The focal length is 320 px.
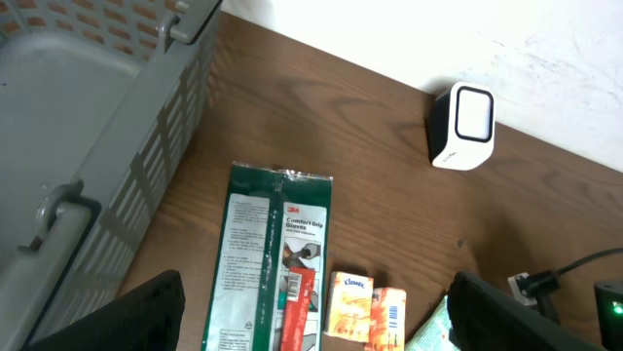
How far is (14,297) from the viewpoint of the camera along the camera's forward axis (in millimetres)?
148

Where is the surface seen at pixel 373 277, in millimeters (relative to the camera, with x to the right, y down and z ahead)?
(81, 138, 432)

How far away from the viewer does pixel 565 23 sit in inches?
16.77

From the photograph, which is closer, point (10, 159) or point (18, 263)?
point (18, 263)

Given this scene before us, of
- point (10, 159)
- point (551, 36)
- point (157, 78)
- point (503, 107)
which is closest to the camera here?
point (157, 78)

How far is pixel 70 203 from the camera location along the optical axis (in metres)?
0.169

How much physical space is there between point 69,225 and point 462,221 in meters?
0.507

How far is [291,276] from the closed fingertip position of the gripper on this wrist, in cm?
30.7

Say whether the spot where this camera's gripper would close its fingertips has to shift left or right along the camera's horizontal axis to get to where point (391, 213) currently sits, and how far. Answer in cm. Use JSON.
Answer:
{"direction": "right", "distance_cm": 11.8}

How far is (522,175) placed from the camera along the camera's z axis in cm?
58.6

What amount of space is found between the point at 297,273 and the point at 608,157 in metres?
0.702

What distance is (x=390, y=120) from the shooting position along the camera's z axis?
54.0 centimetres

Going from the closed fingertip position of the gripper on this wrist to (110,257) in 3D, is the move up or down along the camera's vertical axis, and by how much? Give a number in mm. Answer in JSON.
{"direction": "down", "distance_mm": 30}

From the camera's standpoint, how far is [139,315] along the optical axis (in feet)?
0.241

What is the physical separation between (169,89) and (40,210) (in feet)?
0.368

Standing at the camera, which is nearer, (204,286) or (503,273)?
(204,286)

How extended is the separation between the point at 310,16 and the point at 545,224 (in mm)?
544

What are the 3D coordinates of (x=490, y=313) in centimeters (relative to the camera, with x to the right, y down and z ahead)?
(4.2, 3.2, 7.4)

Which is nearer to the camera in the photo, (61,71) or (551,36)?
(61,71)

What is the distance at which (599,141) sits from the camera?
2.018ft

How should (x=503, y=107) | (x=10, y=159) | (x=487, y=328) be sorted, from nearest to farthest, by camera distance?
(x=487, y=328), (x=10, y=159), (x=503, y=107)

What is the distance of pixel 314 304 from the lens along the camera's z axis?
385 mm

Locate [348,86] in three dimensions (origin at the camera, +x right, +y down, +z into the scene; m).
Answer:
(0.057, -0.153, 0.538)

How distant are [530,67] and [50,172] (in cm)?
68.2

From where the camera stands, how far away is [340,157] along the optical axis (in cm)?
48.4

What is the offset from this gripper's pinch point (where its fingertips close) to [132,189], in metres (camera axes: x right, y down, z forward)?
(-0.133, -0.024, 0.136)

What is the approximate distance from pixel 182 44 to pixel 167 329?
0.729 feet
